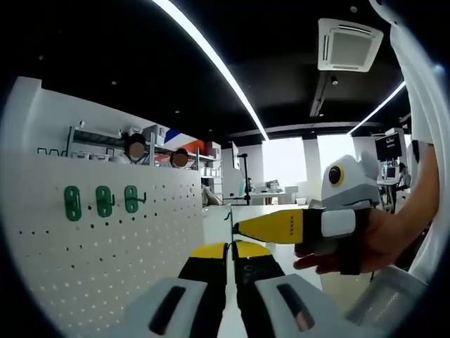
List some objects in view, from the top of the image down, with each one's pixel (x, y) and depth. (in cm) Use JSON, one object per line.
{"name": "black monitor", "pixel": [235, 150], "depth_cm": 211.1}
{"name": "black tripod", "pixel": [247, 197], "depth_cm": 214.8}
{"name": "white desk", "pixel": [256, 198], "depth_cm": 394.8}
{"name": "white desk", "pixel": [217, 229], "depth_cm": 101.0}

